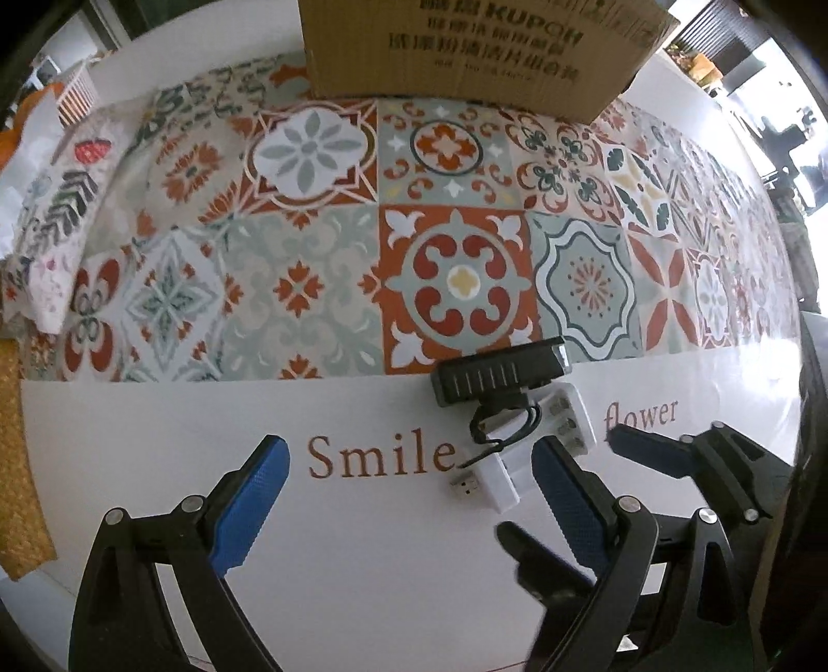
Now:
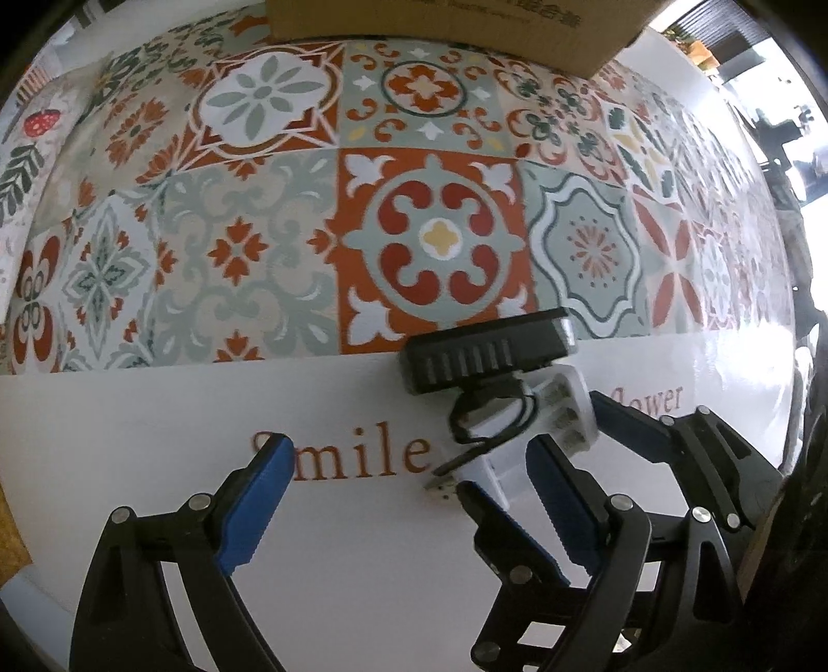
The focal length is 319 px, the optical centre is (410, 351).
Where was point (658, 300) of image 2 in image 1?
[651, 325]
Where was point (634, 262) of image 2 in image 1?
[628, 293]
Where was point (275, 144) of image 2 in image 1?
[325, 199]
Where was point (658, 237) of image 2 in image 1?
[651, 268]
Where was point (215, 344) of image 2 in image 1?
[280, 364]
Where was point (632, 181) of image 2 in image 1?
[628, 219]
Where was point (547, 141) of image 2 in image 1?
[551, 191]
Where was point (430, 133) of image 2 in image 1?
[453, 191]
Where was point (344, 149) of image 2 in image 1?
[384, 205]
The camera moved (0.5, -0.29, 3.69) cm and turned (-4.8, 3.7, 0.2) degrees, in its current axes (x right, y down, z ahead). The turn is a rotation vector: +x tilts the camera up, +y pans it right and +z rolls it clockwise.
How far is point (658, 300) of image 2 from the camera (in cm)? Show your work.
In image 1: (651, 325)
Lens distortion: too large to triangulate
Estimated depth ≈ 16.6 cm
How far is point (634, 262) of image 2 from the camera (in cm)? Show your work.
In image 1: (628, 293)
Lens distortion: too large to triangulate
Estimated depth ≈ 16.1 cm
